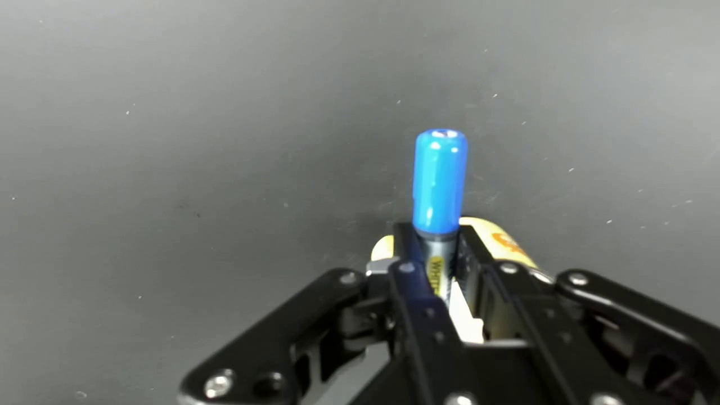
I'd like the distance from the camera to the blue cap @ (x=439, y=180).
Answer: Looking through the camera, the blue cap @ (x=439, y=180) is about 15.2 cm away.
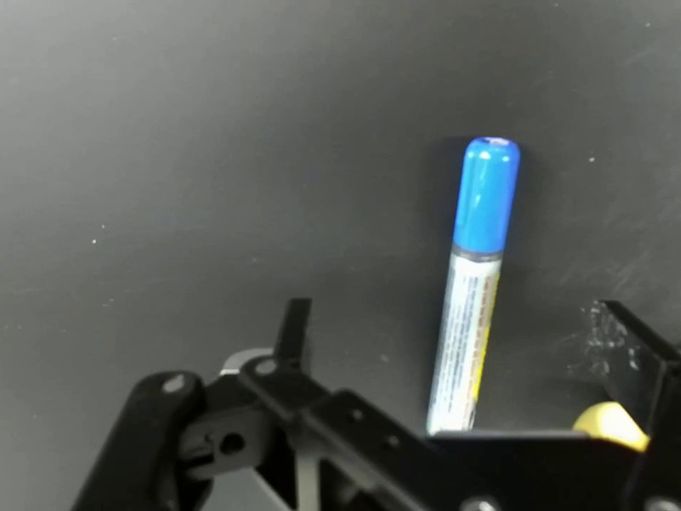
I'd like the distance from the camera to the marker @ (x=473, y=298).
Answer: Looking through the camera, the marker @ (x=473, y=298) is about 18.7 cm away.
